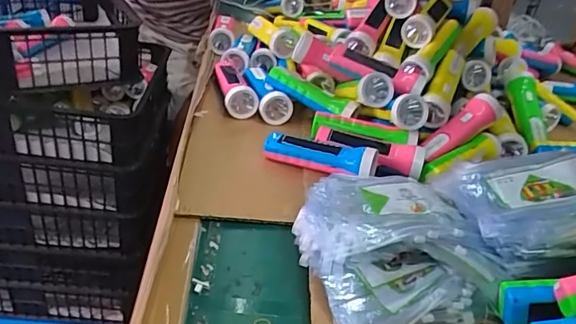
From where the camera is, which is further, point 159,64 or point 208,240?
point 159,64

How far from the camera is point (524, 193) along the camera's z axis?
54.7 cm

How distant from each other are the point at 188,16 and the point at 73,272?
2.340 ft

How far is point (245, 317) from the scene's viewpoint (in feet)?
1.689

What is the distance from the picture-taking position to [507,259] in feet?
1.675

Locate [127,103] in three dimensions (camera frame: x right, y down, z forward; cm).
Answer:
(-37.9, -13.8, 117.2)

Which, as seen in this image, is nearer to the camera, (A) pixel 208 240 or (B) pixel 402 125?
(A) pixel 208 240

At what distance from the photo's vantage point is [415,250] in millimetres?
514

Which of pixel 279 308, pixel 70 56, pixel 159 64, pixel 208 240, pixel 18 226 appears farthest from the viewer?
pixel 159 64

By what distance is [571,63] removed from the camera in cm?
106.3

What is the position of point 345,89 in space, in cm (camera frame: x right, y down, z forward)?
(9.5, -12.0, 81.5)

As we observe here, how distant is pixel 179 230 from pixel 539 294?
0.396 m

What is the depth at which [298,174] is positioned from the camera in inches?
28.82

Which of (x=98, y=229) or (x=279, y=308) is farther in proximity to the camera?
(x=98, y=229)

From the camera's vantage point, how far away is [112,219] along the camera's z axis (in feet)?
3.610

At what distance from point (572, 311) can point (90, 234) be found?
3.282ft

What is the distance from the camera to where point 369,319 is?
0.474 metres

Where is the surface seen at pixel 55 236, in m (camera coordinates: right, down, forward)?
(-0.538, 0.171, 1.145)

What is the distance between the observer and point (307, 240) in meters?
0.542

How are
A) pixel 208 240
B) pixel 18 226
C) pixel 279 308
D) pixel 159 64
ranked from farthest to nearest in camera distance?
pixel 159 64
pixel 18 226
pixel 208 240
pixel 279 308

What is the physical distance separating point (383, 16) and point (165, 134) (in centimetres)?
52.3

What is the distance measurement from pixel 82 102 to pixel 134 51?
15.9cm

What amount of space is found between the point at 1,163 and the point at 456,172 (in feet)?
2.980
